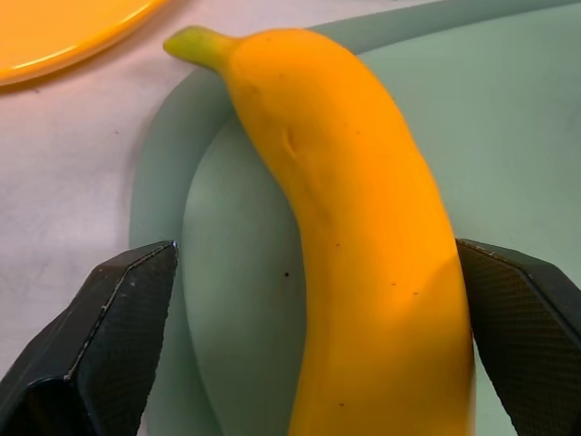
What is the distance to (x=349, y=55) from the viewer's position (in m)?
0.119

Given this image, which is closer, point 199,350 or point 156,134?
point 199,350

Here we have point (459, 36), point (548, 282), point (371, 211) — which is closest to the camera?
point (548, 282)

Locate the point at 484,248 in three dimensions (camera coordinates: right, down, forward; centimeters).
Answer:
(4.2, 0.7, 8.7)

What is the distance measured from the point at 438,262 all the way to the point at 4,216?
13.4 centimetres

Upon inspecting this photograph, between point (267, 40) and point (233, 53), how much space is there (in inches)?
0.44

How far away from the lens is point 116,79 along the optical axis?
0.511 ft

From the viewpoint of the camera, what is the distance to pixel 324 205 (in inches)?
3.81

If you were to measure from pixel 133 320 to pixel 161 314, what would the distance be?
0.049ft

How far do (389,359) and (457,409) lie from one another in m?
0.017

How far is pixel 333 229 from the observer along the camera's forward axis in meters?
0.092

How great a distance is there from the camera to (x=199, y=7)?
0.576 feet

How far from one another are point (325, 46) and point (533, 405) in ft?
0.332

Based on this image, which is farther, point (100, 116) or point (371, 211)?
point (100, 116)

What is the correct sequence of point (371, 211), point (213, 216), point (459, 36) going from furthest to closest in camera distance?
point (459, 36) > point (213, 216) > point (371, 211)

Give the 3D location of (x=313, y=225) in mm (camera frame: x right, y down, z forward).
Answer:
(6, 2, 96)

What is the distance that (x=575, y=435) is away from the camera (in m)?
0.061

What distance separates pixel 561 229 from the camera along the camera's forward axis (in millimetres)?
132

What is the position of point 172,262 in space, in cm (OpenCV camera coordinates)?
(-2.9, 1.1, 9.6)

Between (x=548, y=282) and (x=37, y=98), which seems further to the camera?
(x=37, y=98)

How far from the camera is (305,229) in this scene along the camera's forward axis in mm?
98

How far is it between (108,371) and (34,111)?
0.415ft

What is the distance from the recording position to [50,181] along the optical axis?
135 millimetres
